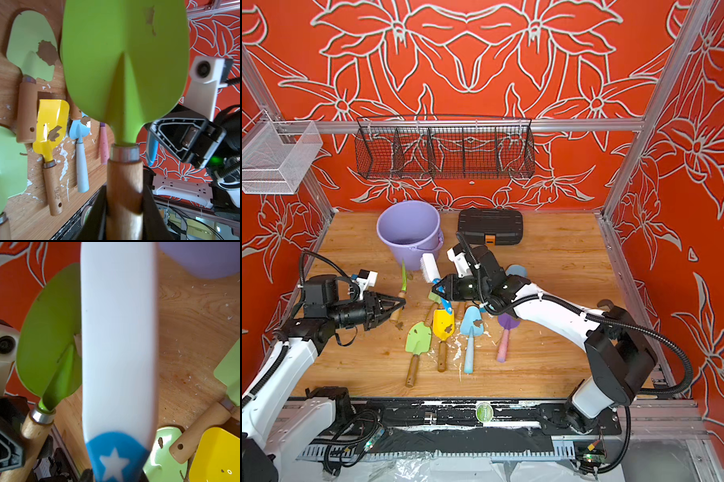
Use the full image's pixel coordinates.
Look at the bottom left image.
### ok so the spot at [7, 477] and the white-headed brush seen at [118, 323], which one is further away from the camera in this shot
the spot at [7, 477]

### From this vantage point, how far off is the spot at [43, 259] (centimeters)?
Approximately 53.1 centimeters.

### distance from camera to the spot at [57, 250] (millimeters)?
I'd estimate 545 millimeters.

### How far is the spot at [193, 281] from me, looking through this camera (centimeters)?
I'd estimate 30.0 centimeters.

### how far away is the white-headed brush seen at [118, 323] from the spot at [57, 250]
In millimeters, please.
Roughly 582 millimeters in a straight line.

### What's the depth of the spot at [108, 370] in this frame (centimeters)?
Somewhere near 6.9 centimeters.

